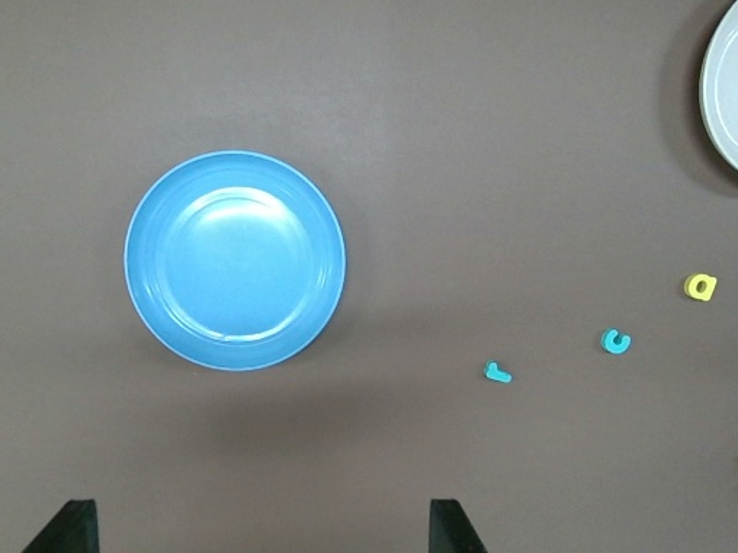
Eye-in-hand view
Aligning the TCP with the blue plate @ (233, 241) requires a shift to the left.
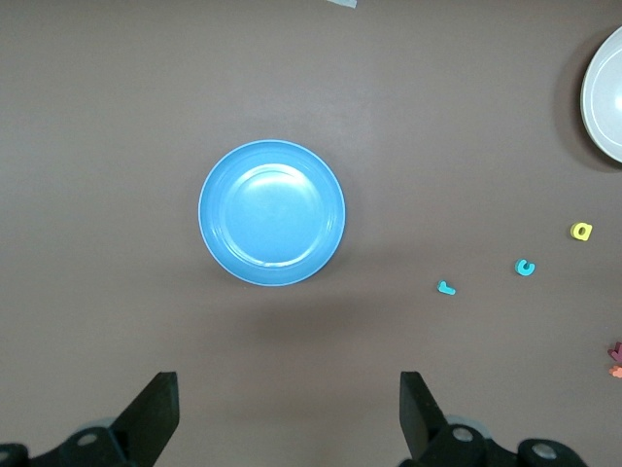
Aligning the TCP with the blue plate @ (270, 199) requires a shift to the left.
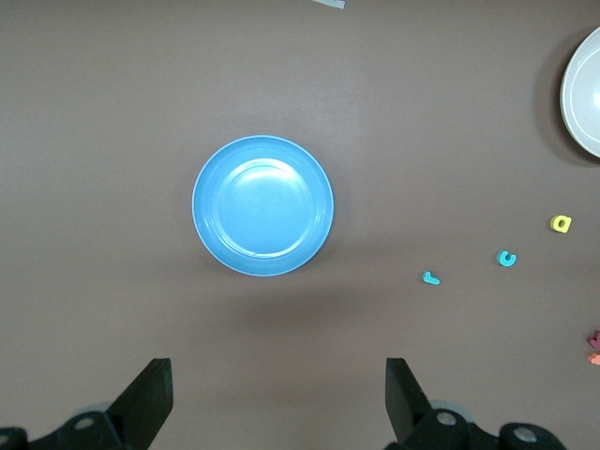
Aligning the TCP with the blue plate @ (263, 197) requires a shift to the left.
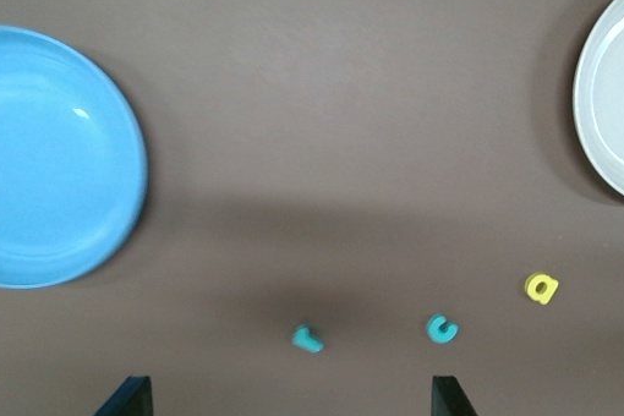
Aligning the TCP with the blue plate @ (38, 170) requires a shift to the left.
